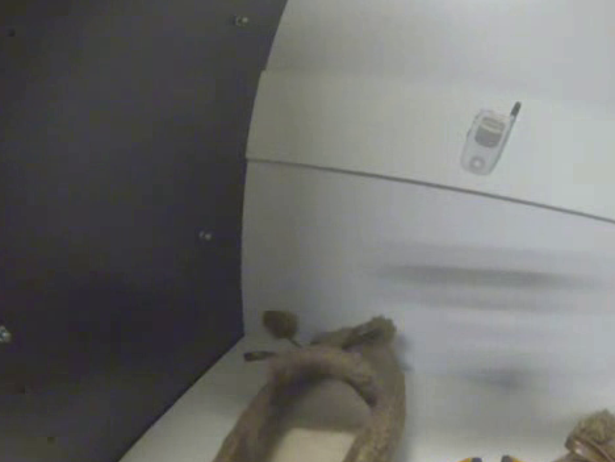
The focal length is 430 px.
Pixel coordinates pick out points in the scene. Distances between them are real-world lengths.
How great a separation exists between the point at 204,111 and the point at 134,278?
0.116m

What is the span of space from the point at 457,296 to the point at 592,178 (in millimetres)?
132

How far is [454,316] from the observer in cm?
28.6

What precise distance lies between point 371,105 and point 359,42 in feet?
0.185

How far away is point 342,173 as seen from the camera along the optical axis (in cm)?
29.7

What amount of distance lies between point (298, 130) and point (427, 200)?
0.109 metres

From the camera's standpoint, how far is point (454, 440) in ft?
0.725

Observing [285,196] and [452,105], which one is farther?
[285,196]

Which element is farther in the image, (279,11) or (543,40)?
(279,11)

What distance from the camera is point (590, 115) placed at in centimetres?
22.8

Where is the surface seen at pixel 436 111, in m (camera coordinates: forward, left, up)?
(0.267, -0.078, 0.092)

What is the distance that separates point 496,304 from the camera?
0.893ft

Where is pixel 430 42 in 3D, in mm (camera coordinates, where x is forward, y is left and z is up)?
(262, -67, 148)

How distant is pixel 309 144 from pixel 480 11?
6.16 inches

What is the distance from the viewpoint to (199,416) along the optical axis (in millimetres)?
245

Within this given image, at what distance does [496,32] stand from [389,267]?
20.1cm

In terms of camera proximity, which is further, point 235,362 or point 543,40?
point 235,362

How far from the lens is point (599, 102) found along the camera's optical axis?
0.224 m

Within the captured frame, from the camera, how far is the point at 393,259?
294 millimetres

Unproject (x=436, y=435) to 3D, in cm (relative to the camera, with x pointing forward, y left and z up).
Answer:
(22.8, -7.1, -14.3)

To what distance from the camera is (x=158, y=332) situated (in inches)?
9.82
